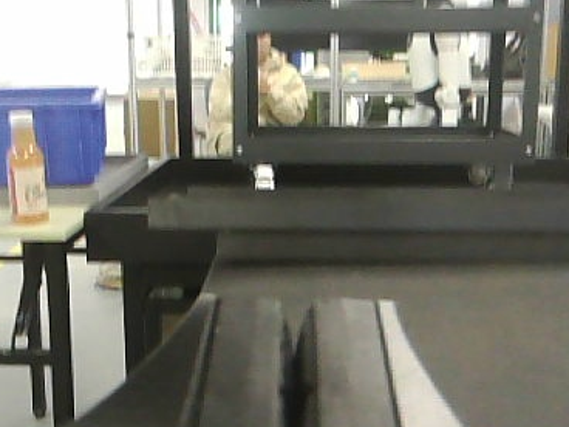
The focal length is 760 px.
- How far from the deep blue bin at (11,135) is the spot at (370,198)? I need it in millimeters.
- about 630 millimeters
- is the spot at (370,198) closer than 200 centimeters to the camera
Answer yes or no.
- yes
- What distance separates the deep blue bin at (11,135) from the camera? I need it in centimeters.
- about 123.9 centimeters
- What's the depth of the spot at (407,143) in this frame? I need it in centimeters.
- about 154.5 centimeters
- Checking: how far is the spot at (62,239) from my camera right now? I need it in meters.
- about 1.225 meters
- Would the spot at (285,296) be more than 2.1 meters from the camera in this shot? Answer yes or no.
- no
